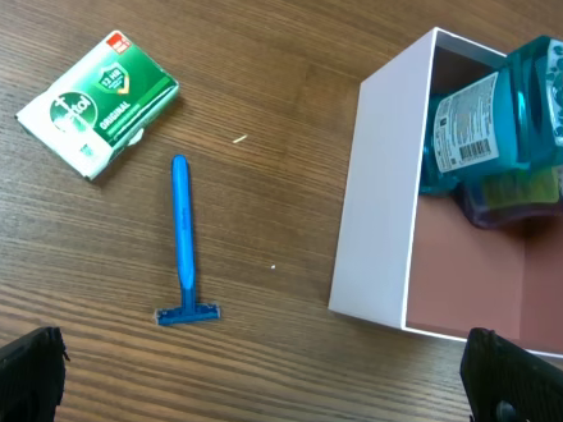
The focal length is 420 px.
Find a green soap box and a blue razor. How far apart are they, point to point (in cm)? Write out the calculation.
Green soap box: at (101, 104), depth ~ 25.9 cm
Blue razor: at (195, 311), depth ~ 27.7 cm
Difference in the image plane ~ 14.5 cm
Depth difference = 27.7 - 25.9 = 1.8 cm
Total distance = sqrt(difference in the image plane**2 + depth difference**2) = sqrt(14.5**2 + 1.8**2) = 14.6 cm
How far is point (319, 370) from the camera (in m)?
0.31
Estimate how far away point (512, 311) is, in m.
0.37
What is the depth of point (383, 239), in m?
0.26
